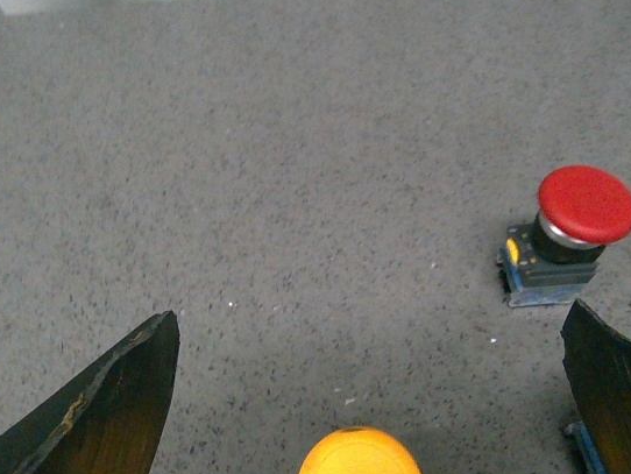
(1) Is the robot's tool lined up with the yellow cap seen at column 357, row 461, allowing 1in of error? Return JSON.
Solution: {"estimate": false}
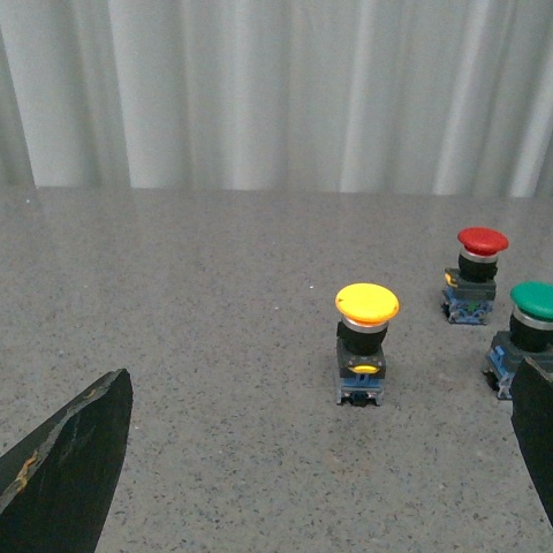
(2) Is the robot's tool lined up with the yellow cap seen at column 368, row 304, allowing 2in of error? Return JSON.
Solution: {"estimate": false}
